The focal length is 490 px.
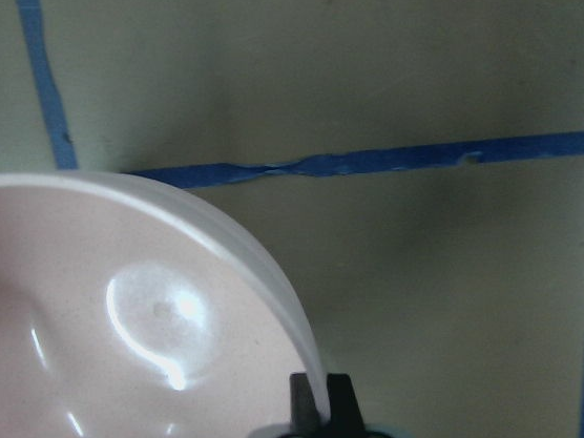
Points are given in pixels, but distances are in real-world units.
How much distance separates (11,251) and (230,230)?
0.086 meters

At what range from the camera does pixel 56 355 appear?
0.207 m

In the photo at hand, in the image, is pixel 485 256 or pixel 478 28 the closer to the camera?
pixel 478 28

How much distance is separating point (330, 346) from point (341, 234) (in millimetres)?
56

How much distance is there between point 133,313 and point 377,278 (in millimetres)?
110

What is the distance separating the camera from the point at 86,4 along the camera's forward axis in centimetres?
19.6

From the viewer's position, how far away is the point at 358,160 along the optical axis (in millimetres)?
209

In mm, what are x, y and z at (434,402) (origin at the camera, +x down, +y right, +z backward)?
(91, 71, -240)

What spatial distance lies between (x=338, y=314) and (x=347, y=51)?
0.117 meters

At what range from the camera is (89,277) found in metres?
0.205

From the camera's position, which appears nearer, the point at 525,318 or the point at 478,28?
the point at 478,28

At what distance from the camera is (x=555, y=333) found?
0.748 feet

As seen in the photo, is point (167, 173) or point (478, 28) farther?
point (167, 173)

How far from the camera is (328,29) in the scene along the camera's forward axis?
19.6 centimetres

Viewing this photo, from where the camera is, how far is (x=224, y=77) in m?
0.202

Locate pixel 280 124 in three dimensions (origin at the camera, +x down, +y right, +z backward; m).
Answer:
(-0.040, -0.005, -0.206)

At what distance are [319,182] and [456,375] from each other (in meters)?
0.117

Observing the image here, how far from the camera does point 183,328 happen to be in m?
0.212

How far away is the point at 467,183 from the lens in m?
0.210

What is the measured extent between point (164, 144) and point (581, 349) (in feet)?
0.706

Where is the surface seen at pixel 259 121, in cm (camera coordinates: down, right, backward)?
(-4.1, -1.4, -20.6)
